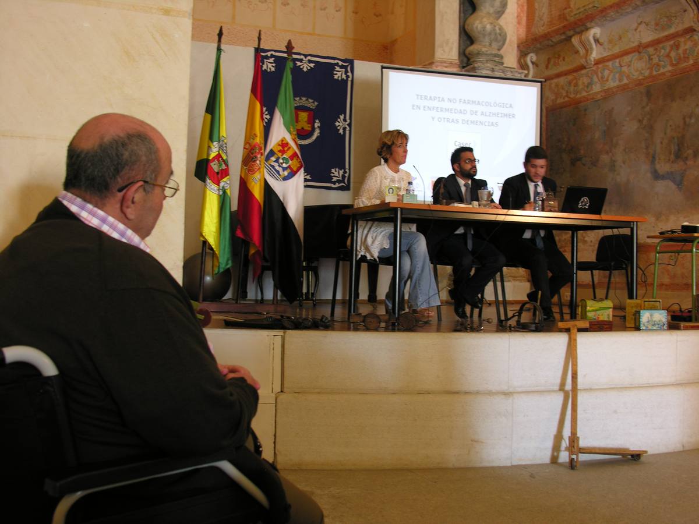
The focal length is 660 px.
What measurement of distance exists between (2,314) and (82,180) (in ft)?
1.10

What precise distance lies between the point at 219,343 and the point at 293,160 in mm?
2387

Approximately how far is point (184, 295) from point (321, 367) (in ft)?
6.51

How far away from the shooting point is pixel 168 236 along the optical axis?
2934 millimetres

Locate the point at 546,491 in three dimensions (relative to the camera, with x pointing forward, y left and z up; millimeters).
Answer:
(2936, -879, -1025)

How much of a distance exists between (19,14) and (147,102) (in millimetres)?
619

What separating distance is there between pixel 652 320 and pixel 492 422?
1.33 meters

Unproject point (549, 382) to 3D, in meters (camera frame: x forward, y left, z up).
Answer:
(3.51, -1.07, -0.64)

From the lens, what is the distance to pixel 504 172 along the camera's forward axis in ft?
23.3

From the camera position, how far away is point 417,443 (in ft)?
10.6

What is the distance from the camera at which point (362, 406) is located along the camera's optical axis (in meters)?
3.21

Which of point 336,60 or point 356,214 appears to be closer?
point 356,214

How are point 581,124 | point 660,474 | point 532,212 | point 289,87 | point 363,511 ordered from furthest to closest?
point 581,124 → point 289,87 → point 532,212 → point 660,474 → point 363,511

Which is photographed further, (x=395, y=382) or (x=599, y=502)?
(x=395, y=382)

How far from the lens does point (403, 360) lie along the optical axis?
3305 mm

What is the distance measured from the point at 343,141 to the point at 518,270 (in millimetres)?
2738

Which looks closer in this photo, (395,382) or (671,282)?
(395,382)

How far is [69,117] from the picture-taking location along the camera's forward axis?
9.18 ft

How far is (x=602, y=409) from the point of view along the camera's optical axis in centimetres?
356

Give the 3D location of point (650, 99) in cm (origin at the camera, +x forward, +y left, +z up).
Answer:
(705, -323, 174)

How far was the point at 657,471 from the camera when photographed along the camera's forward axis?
330 centimetres

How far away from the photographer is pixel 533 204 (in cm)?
468

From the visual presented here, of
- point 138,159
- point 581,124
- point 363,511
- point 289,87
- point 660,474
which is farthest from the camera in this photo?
point 581,124
